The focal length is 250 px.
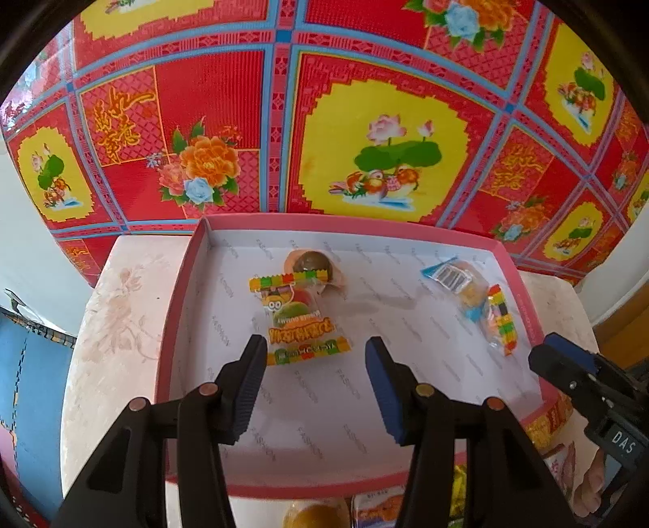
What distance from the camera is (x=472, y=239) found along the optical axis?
0.203 m

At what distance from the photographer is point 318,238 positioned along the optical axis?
19.4 cm

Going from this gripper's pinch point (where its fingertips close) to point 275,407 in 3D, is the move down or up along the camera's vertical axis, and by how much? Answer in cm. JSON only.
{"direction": "down", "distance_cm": 4.1}

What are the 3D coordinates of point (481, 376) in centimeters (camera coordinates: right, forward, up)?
(13.1, 15.3, -8.0)

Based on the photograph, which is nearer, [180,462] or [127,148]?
[180,462]

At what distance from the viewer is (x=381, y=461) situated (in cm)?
11.5

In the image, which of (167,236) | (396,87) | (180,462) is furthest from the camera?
(167,236)

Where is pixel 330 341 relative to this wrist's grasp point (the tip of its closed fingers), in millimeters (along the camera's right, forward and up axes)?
(8, 10, -3)

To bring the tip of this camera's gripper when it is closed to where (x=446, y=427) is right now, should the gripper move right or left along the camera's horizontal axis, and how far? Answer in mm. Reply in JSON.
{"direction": "right", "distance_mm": 37}

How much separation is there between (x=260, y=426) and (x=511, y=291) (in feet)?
0.808

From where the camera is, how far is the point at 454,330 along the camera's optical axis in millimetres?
175

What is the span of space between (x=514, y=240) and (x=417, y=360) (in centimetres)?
18.6

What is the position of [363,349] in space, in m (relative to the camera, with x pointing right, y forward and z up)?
(0.031, 0.157, -0.048)

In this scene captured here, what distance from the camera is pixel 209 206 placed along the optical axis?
0.176m

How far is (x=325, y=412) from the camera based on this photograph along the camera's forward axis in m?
0.130

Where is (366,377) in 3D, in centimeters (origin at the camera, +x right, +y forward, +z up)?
(3.1, 14.6, -6.4)

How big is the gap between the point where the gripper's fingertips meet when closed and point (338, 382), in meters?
0.035

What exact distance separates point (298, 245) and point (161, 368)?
0.135 m

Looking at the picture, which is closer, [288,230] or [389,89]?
[389,89]

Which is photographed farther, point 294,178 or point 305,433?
point 294,178

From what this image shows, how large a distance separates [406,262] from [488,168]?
0.359 feet

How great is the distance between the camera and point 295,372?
5.60 inches

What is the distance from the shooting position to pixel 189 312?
145 mm

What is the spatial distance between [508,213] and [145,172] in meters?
0.314

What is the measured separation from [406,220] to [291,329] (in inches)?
5.12

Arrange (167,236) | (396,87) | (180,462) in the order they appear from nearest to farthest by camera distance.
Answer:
1. (180,462)
2. (396,87)
3. (167,236)

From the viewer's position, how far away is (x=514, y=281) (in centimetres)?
18.8
